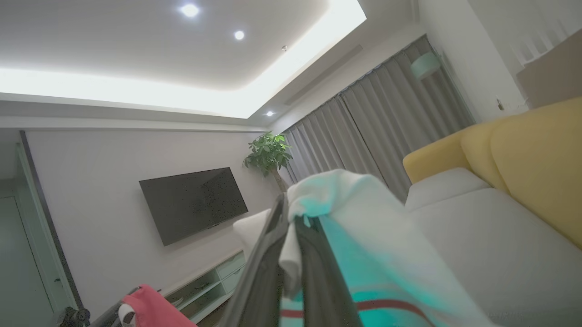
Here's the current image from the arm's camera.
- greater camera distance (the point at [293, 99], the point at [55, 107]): the point at [293, 99]
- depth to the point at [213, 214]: 273 centimetres
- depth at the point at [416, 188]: 221 centimetres
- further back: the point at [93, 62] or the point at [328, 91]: the point at [328, 91]
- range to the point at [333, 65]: 355 centimetres
